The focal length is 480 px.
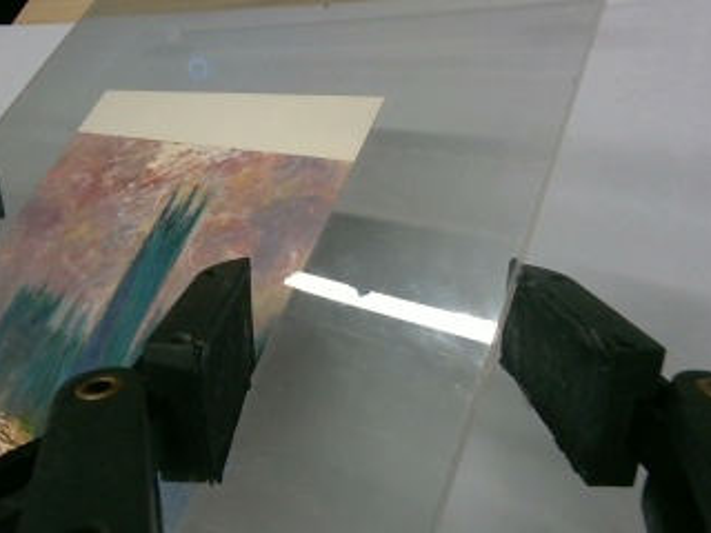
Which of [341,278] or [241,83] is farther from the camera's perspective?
[241,83]

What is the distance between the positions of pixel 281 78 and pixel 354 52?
0.037m

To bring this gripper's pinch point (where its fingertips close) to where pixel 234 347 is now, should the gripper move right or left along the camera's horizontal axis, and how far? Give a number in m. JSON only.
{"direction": "left", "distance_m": 0.026}

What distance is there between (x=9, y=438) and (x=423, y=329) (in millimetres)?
128

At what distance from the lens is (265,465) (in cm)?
14.6

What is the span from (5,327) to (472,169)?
17.7 cm

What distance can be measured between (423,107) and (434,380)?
105mm

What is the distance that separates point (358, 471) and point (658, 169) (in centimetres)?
12.0

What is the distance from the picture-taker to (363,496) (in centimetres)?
12.3

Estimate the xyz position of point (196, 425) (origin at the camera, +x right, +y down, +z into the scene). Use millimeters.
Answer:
(-23, 23, 70)

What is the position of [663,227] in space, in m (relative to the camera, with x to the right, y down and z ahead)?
(0.084, -0.011, 0.135)

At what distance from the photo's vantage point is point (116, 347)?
5.66 inches

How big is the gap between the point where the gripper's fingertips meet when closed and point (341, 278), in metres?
0.055

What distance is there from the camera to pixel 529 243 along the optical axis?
0.148m

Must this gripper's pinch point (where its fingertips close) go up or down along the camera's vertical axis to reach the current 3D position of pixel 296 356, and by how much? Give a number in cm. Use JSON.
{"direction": "down", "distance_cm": 2.4}

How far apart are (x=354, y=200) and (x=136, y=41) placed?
212mm

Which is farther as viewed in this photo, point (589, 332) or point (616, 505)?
point (616, 505)

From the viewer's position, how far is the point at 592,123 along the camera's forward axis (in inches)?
6.08

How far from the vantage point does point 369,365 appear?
0.145 meters

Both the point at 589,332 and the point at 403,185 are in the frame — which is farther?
the point at 403,185

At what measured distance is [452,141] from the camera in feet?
0.567

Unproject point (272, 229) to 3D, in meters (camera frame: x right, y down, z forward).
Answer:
(-0.024, -0.011, 0.140)

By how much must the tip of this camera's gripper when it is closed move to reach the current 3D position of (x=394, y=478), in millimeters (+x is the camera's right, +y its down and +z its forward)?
(5, 51, 17)

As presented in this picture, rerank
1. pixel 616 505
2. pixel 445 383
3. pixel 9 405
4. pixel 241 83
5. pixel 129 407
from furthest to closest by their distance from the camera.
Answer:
pixel 241 83 → pixel 9 405 → pixel 445 383 → pixel 616 505 → pixel 129 407

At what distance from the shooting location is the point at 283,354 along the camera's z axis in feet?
0.537

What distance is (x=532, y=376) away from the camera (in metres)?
0.089

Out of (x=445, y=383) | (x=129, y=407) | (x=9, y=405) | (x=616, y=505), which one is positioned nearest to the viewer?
(x=129, y=407)
